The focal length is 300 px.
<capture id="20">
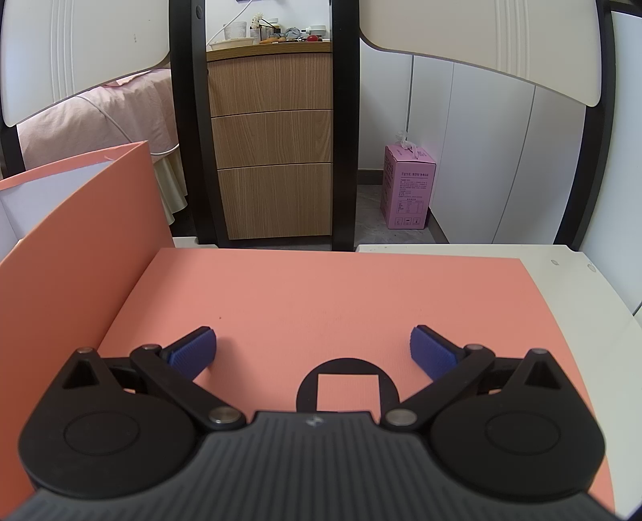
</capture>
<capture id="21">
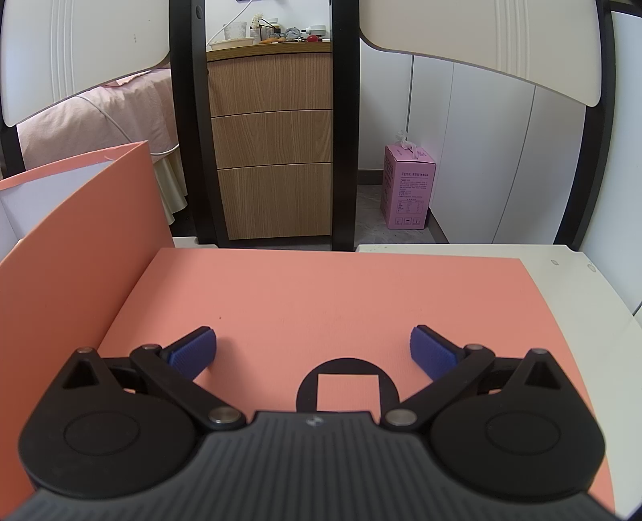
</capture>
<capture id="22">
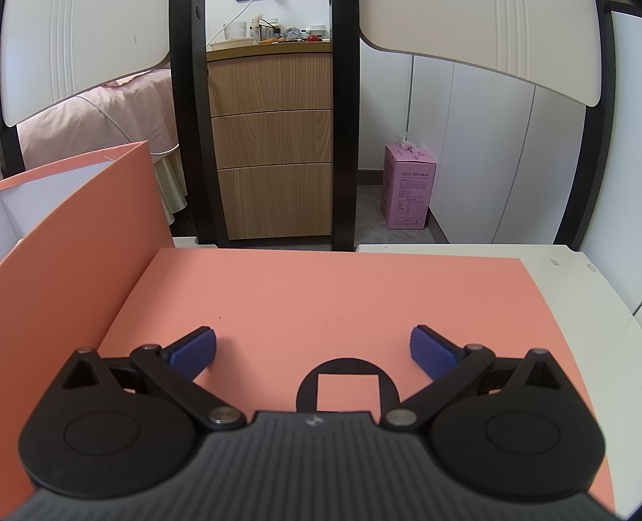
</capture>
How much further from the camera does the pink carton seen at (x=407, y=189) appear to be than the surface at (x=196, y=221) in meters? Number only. 0.631
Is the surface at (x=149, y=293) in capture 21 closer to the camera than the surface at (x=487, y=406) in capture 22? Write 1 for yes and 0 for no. 0
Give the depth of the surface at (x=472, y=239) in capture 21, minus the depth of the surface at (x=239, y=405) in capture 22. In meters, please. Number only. 0.536
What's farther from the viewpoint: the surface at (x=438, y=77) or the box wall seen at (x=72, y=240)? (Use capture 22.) surface at (x=438, y=77)
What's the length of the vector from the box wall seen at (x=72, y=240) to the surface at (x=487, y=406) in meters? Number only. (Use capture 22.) 0.198
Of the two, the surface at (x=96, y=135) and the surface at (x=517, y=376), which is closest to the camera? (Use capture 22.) surface at (x=517, y=376)
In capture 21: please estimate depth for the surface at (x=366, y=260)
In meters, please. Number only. 0.216
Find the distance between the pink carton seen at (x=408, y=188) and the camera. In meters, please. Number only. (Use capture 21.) 0.914
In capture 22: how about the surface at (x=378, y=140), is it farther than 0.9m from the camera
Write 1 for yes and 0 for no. 1
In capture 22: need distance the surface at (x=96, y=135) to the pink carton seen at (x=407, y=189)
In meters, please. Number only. 0.877
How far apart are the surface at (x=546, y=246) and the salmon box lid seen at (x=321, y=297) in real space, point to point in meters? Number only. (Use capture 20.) 0.307
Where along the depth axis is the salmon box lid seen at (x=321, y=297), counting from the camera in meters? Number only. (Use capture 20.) 0.182
